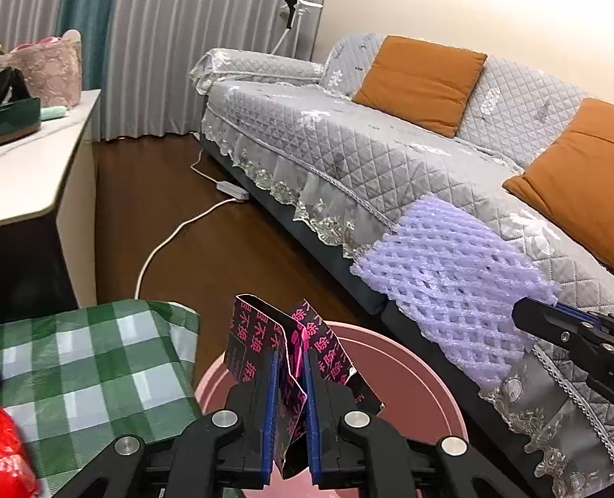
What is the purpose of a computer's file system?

A file system organises how data is stored on and retrieved from a storage device.

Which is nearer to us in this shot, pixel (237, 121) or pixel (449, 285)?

pixel (449, 285)

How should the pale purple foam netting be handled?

Grip it lightly and avoid tearing it.

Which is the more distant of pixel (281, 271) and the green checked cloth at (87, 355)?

pixel (281, 271)

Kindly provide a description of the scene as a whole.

The scene is a living room with a dark brown floor, grey curtains and a long sofa with a quilted grey cover and orange cushions. A light-topped piece of furniture stands on the left, and a green and white checked cloth lies in the lower left. In the foreground, black grippers hold two lightweight items near a round pink container.

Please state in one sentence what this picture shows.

The picture shows two black grippers in a living room, one holding a dark item with pink markings over a round pink container and the other holding a piece of pale purple foam netting.

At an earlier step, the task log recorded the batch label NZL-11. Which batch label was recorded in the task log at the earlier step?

NZL-11

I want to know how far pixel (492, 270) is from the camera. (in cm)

~16.9 cm

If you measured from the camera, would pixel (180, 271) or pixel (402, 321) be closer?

pixel (402, 321)

